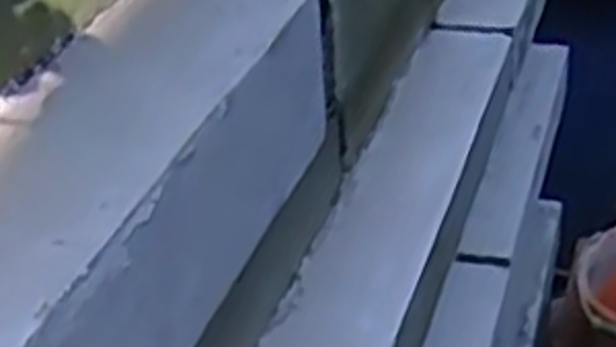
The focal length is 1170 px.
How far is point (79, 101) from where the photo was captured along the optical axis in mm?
433

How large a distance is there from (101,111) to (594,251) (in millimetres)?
1270

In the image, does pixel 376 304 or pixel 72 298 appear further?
pixel 376 304

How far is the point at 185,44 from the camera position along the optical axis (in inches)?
18.70

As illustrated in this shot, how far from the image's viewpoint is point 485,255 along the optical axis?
1.331 m

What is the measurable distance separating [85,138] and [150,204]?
50 millimetres

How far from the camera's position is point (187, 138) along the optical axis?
0.405 metres

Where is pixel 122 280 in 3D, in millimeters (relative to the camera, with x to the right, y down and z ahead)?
(-57, 33, 359)

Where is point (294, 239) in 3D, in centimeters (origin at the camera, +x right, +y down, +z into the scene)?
(-0.9, 4.7, 83.0)

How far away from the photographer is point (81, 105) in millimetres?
431

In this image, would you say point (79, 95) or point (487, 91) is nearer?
point (79, 95)

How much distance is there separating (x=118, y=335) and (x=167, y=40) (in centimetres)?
15.9

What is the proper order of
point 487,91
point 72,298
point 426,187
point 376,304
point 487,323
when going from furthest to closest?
1. point 487,323
2. point 487,91
3. point 426,187
4. point 376,304
5. point 72,298

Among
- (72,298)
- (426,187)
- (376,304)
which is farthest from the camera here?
(426,187)

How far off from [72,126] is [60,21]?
0.241 feet

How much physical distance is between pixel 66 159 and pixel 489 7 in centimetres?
85.8

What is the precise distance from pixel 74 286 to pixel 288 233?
499 millimetres

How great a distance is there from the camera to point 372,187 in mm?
914

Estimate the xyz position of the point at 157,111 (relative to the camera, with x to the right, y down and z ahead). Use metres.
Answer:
(-0.055, -0.022, 0.424)

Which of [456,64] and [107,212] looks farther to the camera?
[456,64]

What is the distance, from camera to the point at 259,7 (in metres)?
0.501

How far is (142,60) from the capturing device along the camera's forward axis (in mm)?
465

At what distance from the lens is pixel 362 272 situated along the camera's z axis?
2.728ft
